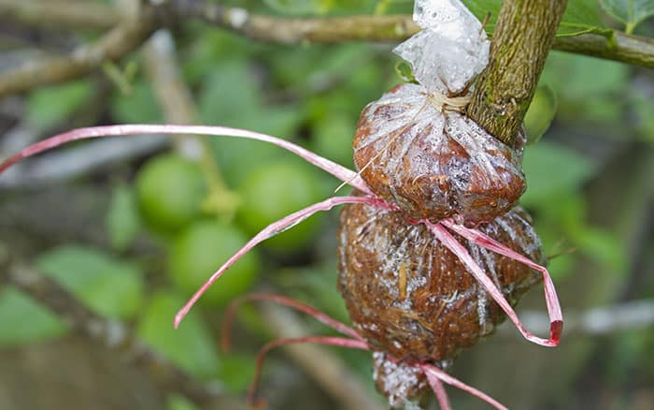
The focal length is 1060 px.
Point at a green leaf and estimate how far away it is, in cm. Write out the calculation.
Location: (95, 279)
Opposite edges: (43, 254), (140, 300)
Size in the image = √((140 − 43)² + (300 − 254)²) = 107 px
Actual size ≈ 5.5 cm
Distance from the camera = focal length × actual size ÷ size in the image = 1060 × 5.5 ÷ 107 = 54.5 cm
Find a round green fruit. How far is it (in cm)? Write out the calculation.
Location: (208, 258)
Opposite edges: (173, 241), (253, 282)
Size in the image = √((253 − 173)² + (282 − 241)²) = 90 px
Actual size ≈ 4.3 cm
Distance from the camera = focal length × actual size ÷ size in the image = 1060 × 4.3 ÷ 90 = 50.6 cm
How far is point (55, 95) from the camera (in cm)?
63.1
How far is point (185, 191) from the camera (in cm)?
52.0
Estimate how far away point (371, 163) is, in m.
0.29
